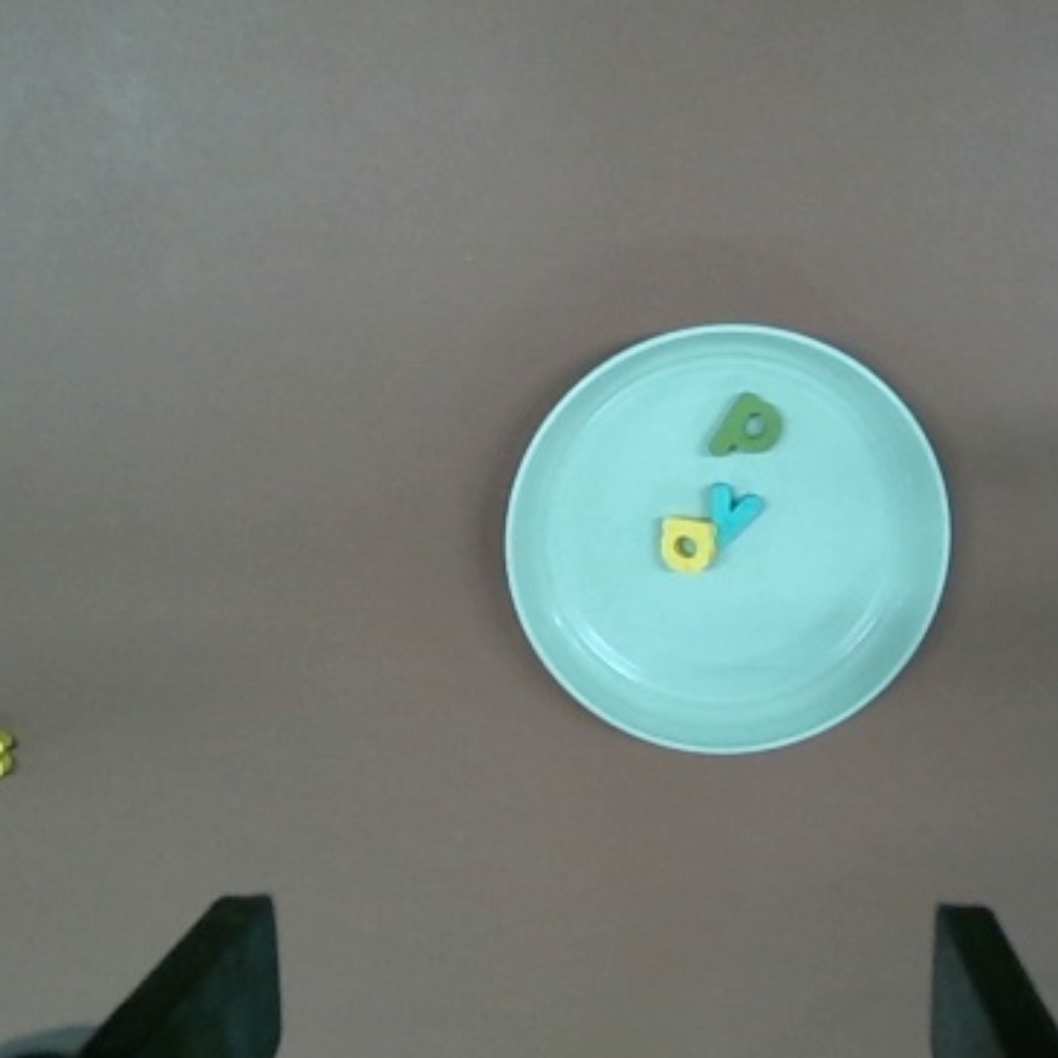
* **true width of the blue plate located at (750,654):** 198 mm.
